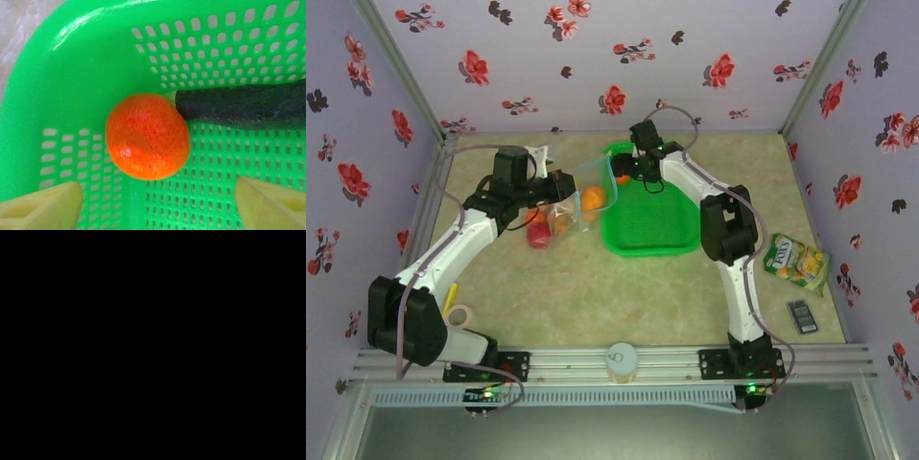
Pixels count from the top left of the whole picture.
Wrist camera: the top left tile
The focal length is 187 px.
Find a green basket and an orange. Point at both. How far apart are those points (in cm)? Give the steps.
Green basket: at (81, 53), depth ~ 10.0 cm
Orange: at (147, 135), depth ~ 11.4 cm
Difference across the image ~ 5.8 cm
Depth difference = 11.4 - 10.0 = 1.4 cm
Straight-line distance = sqrt(difference across the image**2 + depth difference**2) = sqrt(5.8**2 + 1.4**2) = 6.0 cm
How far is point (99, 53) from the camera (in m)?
0.104
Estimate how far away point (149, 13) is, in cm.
8.1
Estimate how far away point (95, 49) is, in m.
0.101
